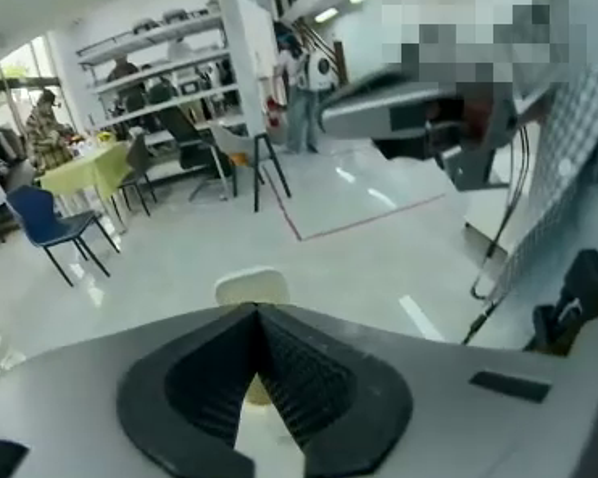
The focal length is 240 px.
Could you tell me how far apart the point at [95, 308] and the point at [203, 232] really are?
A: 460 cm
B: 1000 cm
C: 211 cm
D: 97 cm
D
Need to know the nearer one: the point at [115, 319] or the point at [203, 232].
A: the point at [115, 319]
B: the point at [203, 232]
A
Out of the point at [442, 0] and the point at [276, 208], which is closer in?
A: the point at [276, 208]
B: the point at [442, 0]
A
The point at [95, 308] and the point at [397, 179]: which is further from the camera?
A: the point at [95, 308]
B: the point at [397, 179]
B
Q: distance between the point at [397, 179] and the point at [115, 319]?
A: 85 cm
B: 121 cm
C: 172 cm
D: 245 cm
D
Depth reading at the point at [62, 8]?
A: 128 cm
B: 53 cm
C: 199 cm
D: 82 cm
A
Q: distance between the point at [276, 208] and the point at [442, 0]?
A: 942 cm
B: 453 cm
B
